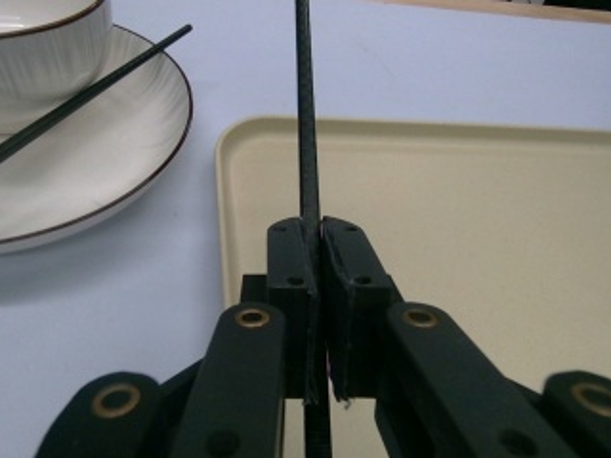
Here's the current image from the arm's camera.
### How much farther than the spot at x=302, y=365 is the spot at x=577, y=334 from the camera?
12.5 cm

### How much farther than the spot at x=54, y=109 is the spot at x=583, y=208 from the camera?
8.8 cm

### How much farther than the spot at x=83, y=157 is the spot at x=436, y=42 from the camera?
18.0 cm

